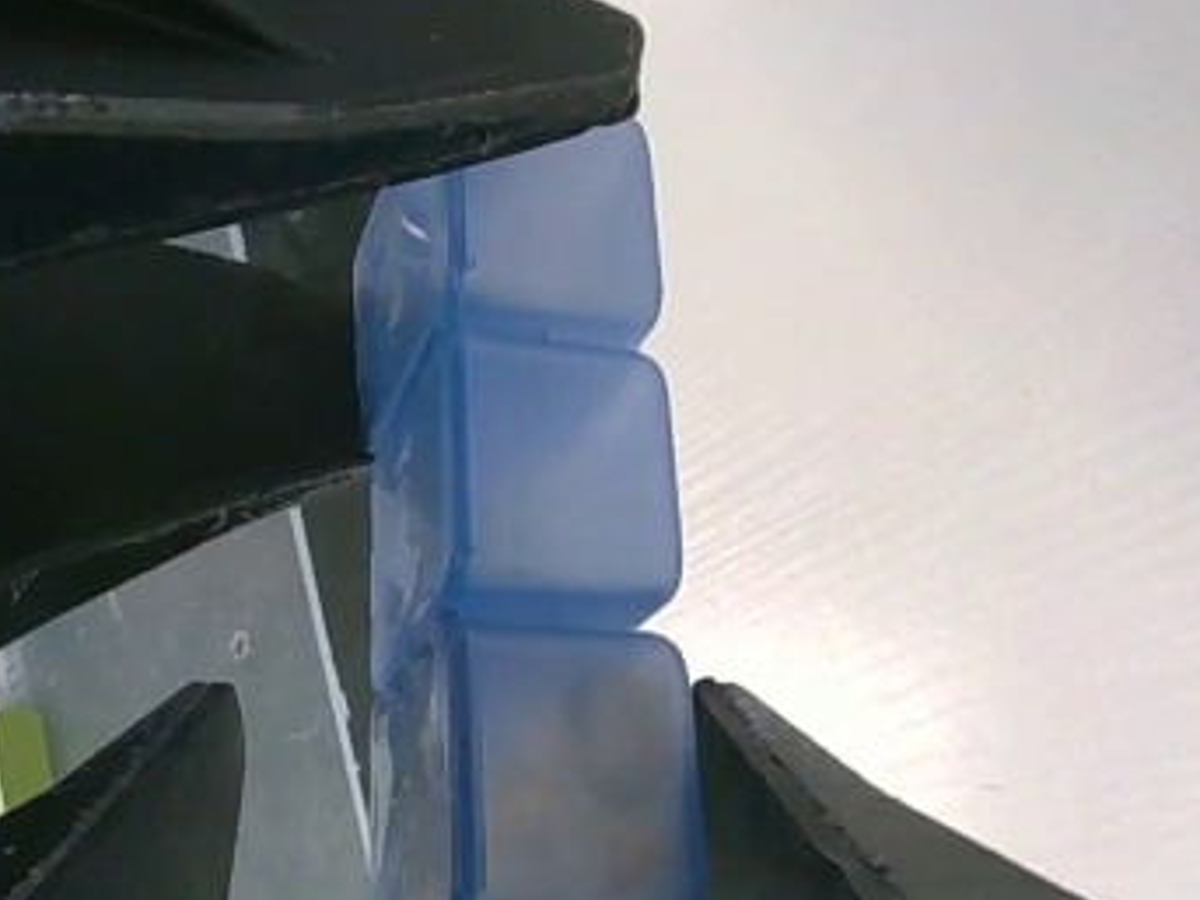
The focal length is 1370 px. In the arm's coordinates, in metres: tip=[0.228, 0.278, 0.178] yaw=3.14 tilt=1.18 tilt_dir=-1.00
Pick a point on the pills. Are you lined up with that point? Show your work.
Pills: pixel (547, 758)
Spot straight below the gripper: (1192, 638)
Offset right in the image ≈ 0.024 m (measured in the arm's xy plane; from this camera angle, the point appears left of the landing spot)
Offset up in the image ≈ -0.002 m
Image right, in the arm's axes = (cos(yaw), sin(yaw)) = (cos(3.14), sin(3.14)) = (-1.000, 0.002)
Image up, in the arm's axes = (-sin(yaw), cos(yaw)) = (-0.002, -1.000)
Move = offset right × image right + offset up × image up = 0.024 × (-1.000, 0.002) + (-0.002) × (-0.002, -1.000) = (-0.024, 0.002) m
Goal = tip + move = (0.228, 0.278) + (-0.024, 0.002) = (0.204, 0.280) m
Length of the move = √((-0.024)² + 0.002²) = 0.024 m
Lined up (within 0.02 m)? 0.024 ≥ 0.02, so no
